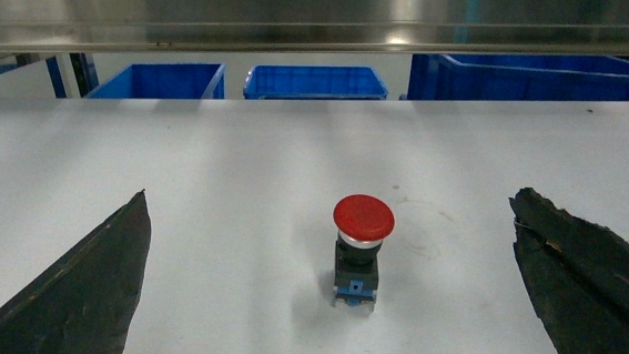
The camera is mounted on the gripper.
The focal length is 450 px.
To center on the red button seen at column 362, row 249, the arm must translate right.
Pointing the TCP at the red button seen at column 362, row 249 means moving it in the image down.
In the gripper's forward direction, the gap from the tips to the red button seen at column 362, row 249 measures 12.7 cm.
